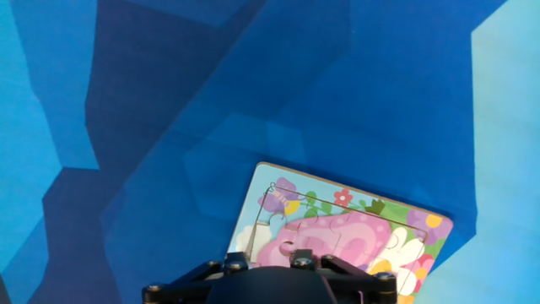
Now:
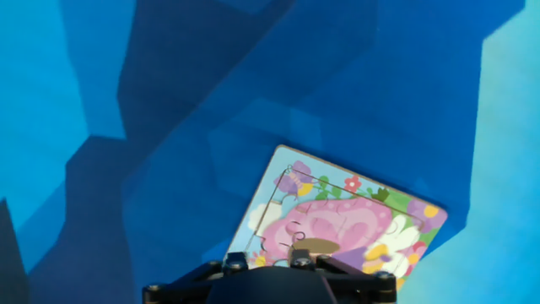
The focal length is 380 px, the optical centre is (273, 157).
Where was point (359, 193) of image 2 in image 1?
[351, 207]
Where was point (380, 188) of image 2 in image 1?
[373, 200]
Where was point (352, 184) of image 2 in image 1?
[342, 198]
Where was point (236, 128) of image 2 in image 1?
[212, 148]
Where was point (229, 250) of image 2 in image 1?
hidden
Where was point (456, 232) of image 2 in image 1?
[464, 242]
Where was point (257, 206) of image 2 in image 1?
[243, 229]
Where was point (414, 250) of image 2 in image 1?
[421, 264]
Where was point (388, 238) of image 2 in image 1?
[390, 253]
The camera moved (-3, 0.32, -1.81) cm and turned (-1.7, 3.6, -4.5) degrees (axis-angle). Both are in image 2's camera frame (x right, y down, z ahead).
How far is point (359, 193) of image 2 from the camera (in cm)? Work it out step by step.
Same point in image 1: (351, 207)
Lens distortion: small
Without the rotation = (351, 207) rotated by (1.7, -3.6, 4.5) degrees = (323, 200)
Disparity in x = 323 - 359 = -36 px
Pixels from centre = 323 - 273 = 50 px
Depth = (focal length * move right - pixels from centre * move ahead) / disparity = (380 * (-3) - 50 * (-1.81)) / (-36) = (-1140 - (-90.5)) / (-36) = -1049.5 / (-36) = 29.2 cm
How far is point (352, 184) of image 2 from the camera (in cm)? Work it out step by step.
Same point in image 1: (342, 198)
Lens distortion: small
Without the rotation = (342, 198) rotated by (1.7, -3.6, 4.5) degrees = (315, 191)
Disparity in x = 315 - 352 = -37 px
Pixels from centre = 315 - 273 = 42 px
Depth = (focal length * move right - pixels from centre * move ahead) / disparity = (380 * (-3) - 42 * (-1.81)) / (-37) = (-1140 - (-76.02)) / (-37) = -1063.98 / (-37) = 28.8 cm
